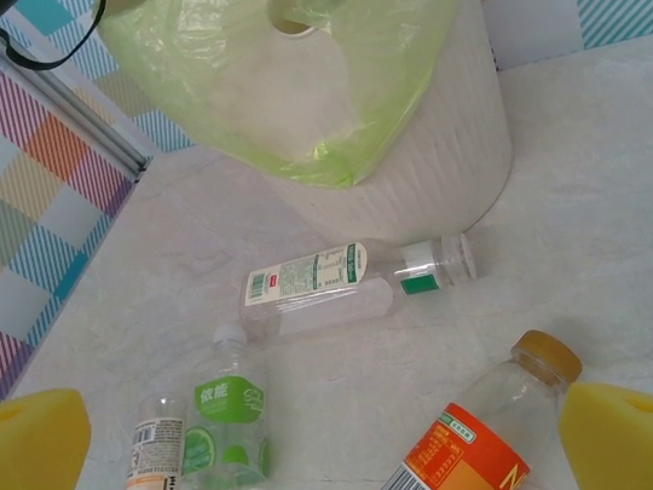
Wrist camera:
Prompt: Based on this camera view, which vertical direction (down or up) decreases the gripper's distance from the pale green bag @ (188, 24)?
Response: Up

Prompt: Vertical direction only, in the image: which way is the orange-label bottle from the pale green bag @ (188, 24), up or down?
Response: Down

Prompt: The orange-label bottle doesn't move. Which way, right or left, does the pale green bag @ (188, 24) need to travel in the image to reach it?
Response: Right

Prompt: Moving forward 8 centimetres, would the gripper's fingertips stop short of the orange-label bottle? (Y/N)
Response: Y

